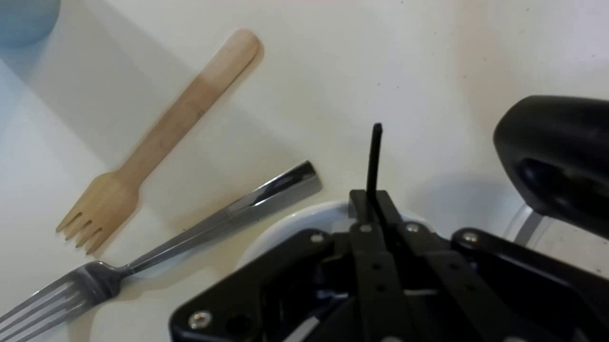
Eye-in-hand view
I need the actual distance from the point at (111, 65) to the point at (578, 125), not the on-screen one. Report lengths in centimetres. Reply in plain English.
The point at (111, 65) and the point at (578, 125) are 21.3 centimetres apart.

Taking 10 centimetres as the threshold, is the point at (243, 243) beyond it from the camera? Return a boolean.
True

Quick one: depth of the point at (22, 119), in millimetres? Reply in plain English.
The distance from the camera to the point at (22, 119) is 188 millimetres.

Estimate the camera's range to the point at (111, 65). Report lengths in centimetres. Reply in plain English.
The distance between the lens and the point at (111, 65) is 18.4 centimetres.

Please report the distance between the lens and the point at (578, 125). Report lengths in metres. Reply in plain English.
From the lens, the point at (578, 125) is about 0.125 metres away.

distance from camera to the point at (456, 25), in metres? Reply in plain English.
The estimated depth of the point at (456, 25) from the camera is 0.186 metres.

